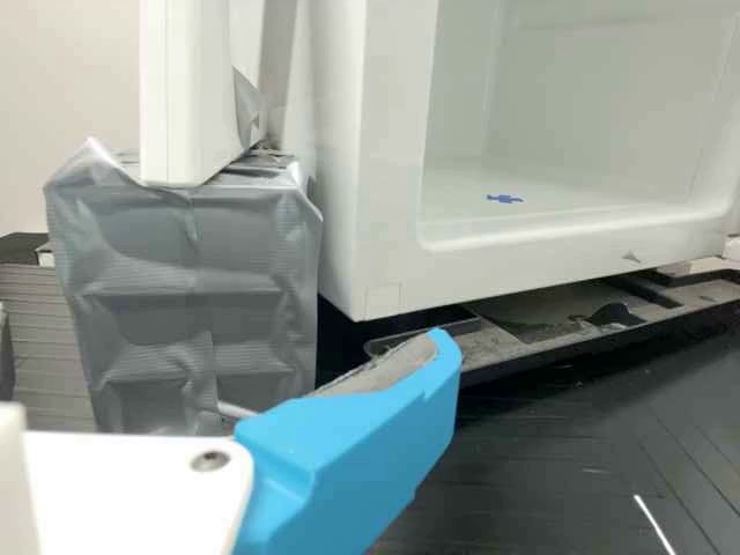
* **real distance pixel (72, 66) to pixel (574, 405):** 61 cm
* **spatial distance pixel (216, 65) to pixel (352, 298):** 11 cm
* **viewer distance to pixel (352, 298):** 23 cm
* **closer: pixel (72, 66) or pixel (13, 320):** pixel (13, 320)
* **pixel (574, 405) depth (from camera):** 25 cm
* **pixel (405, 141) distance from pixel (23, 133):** 57 cm
